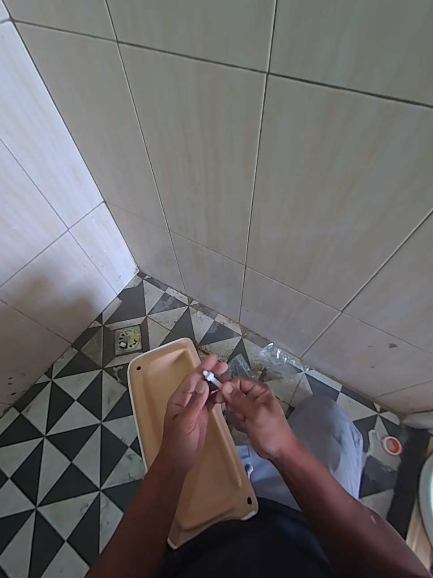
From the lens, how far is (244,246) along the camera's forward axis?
1.956 ft

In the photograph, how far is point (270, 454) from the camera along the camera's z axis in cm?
35.6

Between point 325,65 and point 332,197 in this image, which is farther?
point 332,197

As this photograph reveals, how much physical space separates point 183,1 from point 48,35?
317mm

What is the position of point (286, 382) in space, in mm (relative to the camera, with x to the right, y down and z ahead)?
(234, 314, 846)

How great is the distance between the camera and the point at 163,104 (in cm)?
42.7

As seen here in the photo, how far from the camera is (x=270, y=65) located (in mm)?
302

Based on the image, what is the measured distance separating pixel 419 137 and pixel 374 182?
6.3cm

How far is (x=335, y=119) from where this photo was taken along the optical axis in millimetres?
309

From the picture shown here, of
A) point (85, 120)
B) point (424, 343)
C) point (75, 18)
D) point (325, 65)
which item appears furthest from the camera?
point (85, 120)

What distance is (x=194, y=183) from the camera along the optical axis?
525mm

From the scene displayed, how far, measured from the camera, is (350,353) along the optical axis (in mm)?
714

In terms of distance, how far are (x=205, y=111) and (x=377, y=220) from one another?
30.8cm

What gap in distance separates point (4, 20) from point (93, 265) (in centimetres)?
59.5

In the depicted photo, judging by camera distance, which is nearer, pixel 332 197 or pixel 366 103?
pixel 366 103

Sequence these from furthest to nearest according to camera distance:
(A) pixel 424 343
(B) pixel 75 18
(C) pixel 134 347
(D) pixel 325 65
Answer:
(C) pixel 134 347, (A) pixel 424 343, (B) pixel 75 18, (D) pixel 325 65

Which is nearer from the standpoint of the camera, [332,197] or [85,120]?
[332,197]

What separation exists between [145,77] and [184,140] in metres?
0.106

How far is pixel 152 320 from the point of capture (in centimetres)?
102.7

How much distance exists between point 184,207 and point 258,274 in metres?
0.252

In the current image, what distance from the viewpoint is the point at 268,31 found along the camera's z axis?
27.9 cm

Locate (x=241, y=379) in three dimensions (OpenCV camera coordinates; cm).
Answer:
(4.1, 14.5, 40.4)

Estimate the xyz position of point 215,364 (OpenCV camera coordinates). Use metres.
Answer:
(-0.001, 0.122, 0.404)
